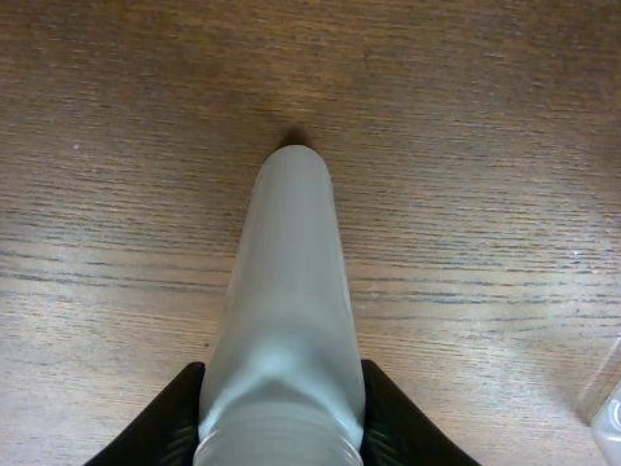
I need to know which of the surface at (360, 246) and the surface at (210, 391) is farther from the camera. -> surface at (360, 246)
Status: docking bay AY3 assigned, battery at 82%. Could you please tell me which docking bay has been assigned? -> Docking bay AY3
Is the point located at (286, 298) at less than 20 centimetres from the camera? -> Yes.
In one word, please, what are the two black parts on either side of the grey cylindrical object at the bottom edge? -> Gripper
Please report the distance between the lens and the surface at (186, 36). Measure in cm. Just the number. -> 13
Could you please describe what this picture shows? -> A smooth, grey, rounded cylindrical object is between two black gripper fingers above a brown wood-grain surface, with part of a clear or whitish object at the right edge.
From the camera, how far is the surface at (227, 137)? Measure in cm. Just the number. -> 15
